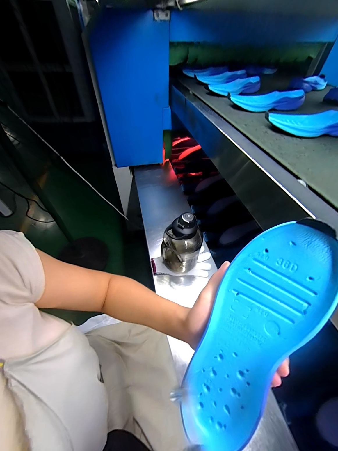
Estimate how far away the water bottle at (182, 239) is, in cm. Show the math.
Edge pixels: (189, 212), (174, 272)
Physical span ~ 20.1 cm
Apparent span = sqrt((189 - 174)**2 + (272 - 212)**2) = 62 px
Focal length ~ 180 px
Depth = focal length * physical span / apparent span = 180 * 20.1 / 62 = 58.4 cm
